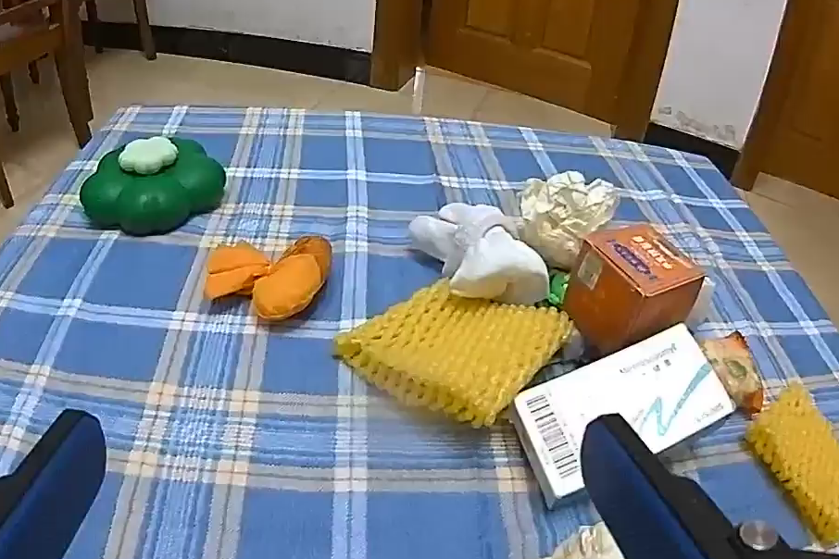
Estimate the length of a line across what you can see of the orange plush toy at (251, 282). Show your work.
Actual size ≈ 6.3 cm
Edge pixels: (206, 287), (328, 274)
Size in the image = √((328 - 206)² + (287 - 274)²) = 123 px
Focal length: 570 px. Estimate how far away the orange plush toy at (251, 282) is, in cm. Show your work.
Depth = focal length × actual size / size in the image = 570 × 6.3 / 123 = 29.2 cm
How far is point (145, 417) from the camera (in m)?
0.234
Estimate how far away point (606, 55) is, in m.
1.792
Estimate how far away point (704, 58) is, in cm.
146.3
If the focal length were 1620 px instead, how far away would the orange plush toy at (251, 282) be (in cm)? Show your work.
Depth = focal length × actual size / size in the image = 1620 × 6.3 / 123 = 83.0 cm
